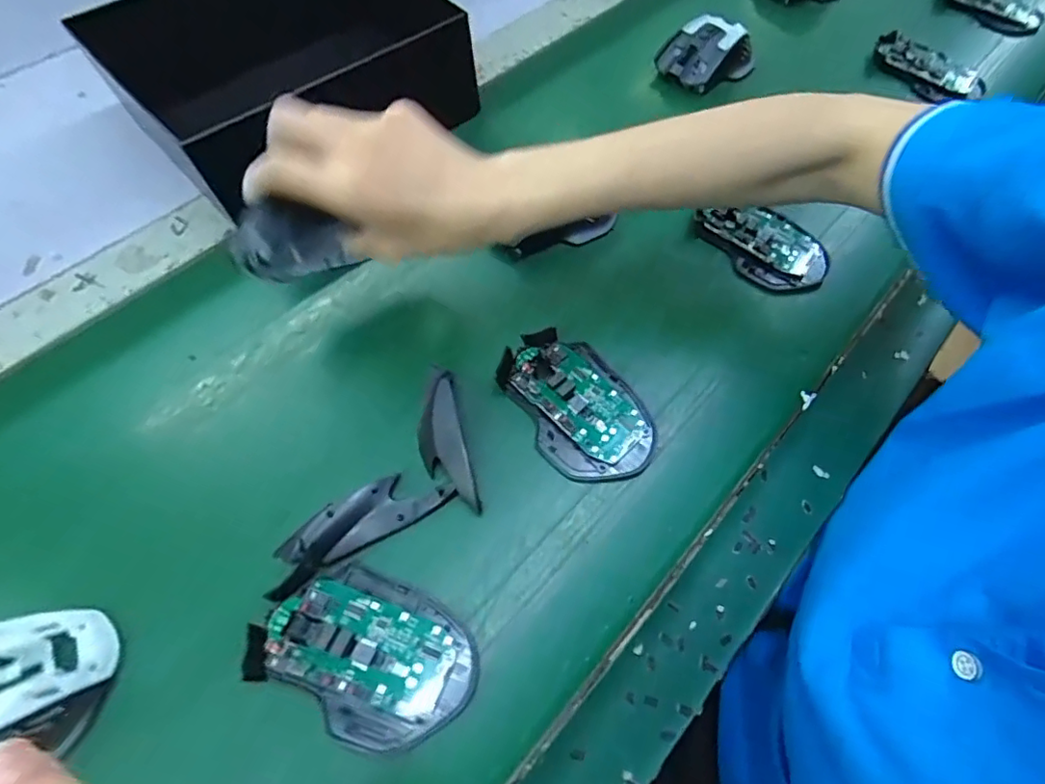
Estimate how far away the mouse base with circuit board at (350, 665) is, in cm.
29.5
